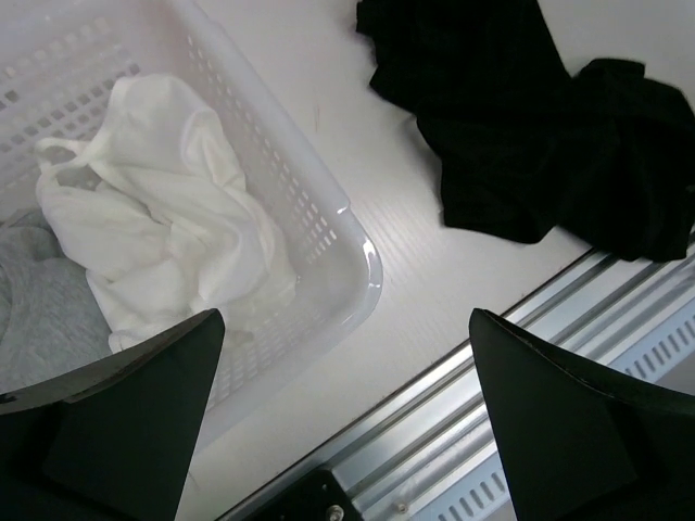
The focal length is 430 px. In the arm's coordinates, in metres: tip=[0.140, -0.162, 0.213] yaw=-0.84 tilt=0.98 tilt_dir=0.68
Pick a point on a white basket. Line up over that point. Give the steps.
White basket: at (66, 49)
Going straight down, the gripper lands at: (332, 311)
Offset right in the picture ~ -0.170 m
Offset up in the picture ~ 0.164 m
Picture right, in the arm's axes = (cos(yaw), sin(yaw)) = (cos(-0.84), sin(-0.84)) = (0.667, -0.745)
Picture up, in the arm's axes = (-sin(yaw), cos(yaw)) = (0.745, 0.667)
Move = offset right * picture right + offset up * picture up = -0.170 * (0.667, -0.745) + 0.164 * (0.745, 0.667) = (0.009, 0.236) m
Target = tip + move = (0.140, -0.162) + (0.009, 0.236) = (0.149, 0.074) m
Distance to move = sqrt(0.009**2 + 0.236**2) = 0.236 m
Lined up already (within 0.02 m)? 0.236 >= 0.02, so no
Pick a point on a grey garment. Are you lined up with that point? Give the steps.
Grey garment: at (54, 328)
Going straight down, the gripper lands at: (332, 311)
Offset right in the picture ~ -0.172 m
Offset up in the picture ~ -0.012 m
Picture right, in the arm's axes = (cos(yaw), sin(yaw)) = (cos(-0.84), sin(-0.84)) = (0.667, -0.745)
Picture up, in the arm's axes = (-sin(yaw), cos(yaw)) = (0.745, 0.667)
Move = offset right * picture right + offset up * picture up = -0.172 * (0.667, -0.745) + (-0.012) * (0.745, 0.667) = (-0.124, 0.120) m
Target = tip + move = (0.140, -0.162) + (-0.124, 0.120) = (0.016, -0.042) m
Distance to move = sqrt((-0.124)**2 + 0.120**2) = 0.173 m
Lined up (within 0.02 m)? 0.173 >= 0.02, so no
